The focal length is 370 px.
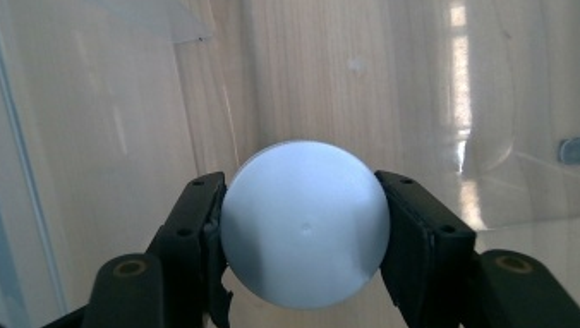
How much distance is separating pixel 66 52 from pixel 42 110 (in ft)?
0.087

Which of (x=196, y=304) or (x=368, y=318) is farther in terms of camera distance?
(x=368, y=318)

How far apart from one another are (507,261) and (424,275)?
1.4cm

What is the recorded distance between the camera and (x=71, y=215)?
15.6 cm

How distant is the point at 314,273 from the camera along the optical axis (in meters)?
0.085

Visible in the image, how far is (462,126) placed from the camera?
5.89 inches

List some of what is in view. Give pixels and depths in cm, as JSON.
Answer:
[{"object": "white ball", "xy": [301, 224], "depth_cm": 8.5}]

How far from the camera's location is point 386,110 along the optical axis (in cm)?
14.8

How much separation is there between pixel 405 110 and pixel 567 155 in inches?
2.59

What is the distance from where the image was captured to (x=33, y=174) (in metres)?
0.153

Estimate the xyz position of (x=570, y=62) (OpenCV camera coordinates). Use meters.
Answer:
(0.105, -0.038, 0.146)

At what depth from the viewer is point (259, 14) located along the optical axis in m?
0.142

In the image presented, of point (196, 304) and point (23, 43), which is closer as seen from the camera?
point (196, 304)

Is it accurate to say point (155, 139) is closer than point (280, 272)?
No

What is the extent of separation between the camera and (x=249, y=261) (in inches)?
3.36

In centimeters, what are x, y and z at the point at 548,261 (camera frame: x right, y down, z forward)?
(10.7, 4.1, 16.0)

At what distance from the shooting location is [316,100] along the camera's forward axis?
0.148m

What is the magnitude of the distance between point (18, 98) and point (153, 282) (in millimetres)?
133
